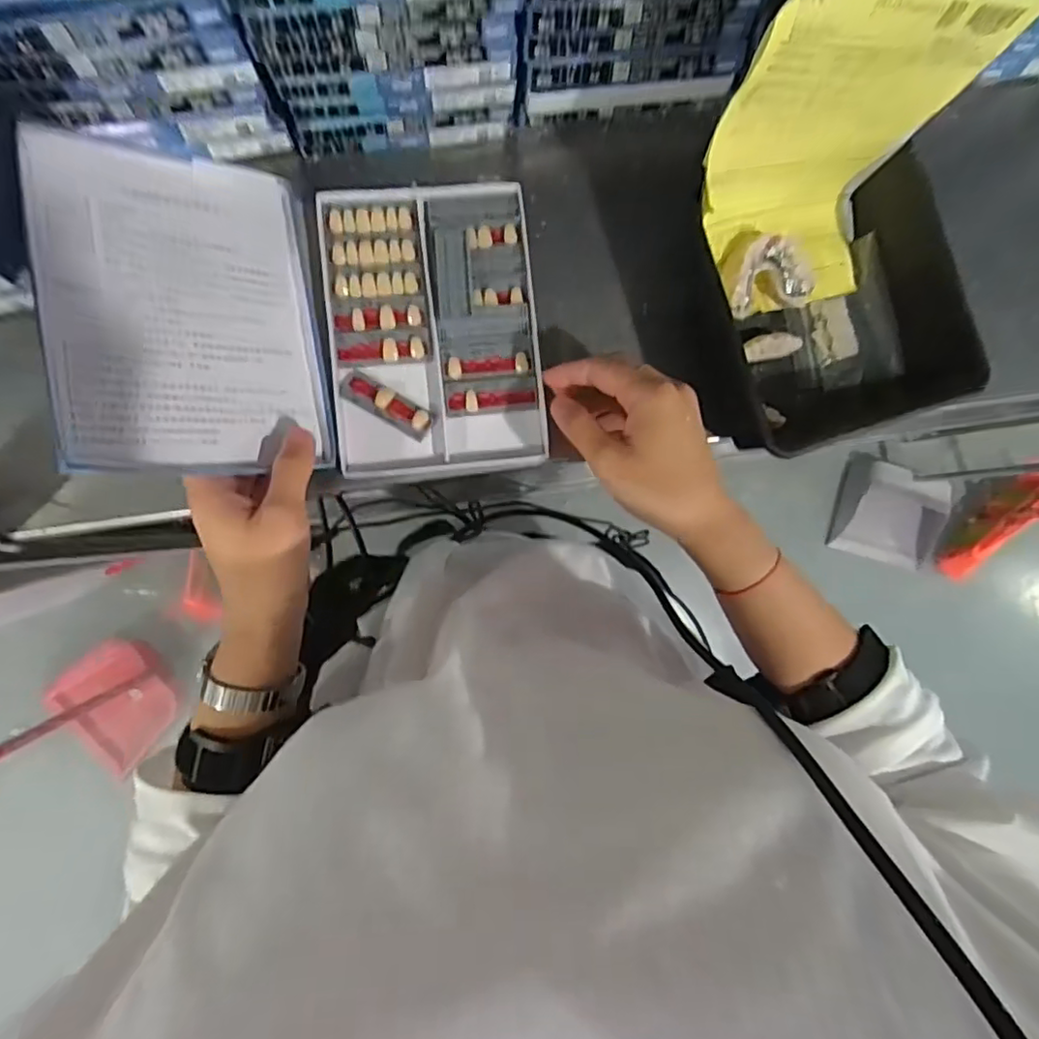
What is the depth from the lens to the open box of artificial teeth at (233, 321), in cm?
36.3
